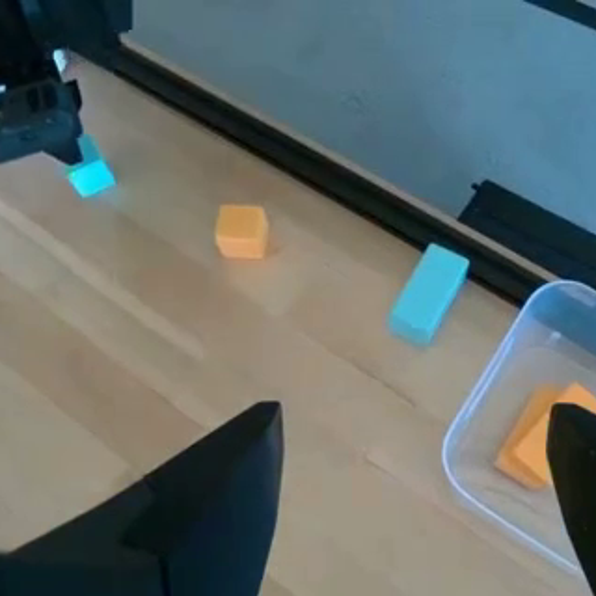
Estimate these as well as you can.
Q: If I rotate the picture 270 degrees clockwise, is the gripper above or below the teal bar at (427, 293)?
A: Below
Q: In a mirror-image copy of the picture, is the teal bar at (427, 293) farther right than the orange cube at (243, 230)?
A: No
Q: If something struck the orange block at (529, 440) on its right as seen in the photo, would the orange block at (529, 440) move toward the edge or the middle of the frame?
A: The middle
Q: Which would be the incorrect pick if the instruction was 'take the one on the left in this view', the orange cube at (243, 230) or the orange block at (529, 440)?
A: The orange block
